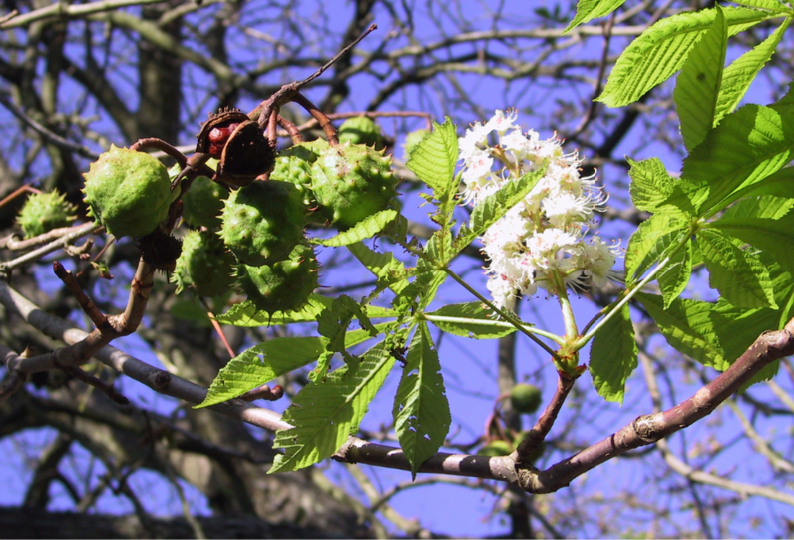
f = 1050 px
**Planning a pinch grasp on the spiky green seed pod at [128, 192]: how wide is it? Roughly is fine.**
5 centimetres

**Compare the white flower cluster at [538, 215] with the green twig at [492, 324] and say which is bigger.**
the white flower cluster

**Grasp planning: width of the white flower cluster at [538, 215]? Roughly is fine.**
8 centimetres

